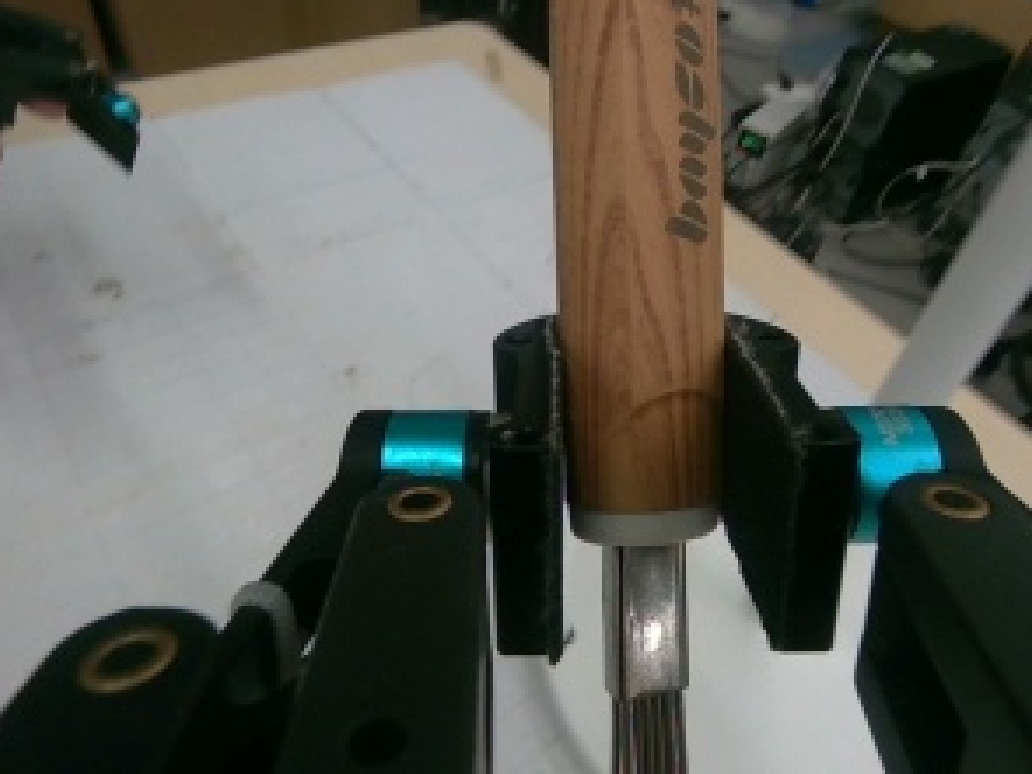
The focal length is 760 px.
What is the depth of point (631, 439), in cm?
9.4
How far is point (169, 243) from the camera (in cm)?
47.3
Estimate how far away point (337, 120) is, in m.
0.594
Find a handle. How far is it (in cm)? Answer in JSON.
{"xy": [634, 40], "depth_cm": 9.2}
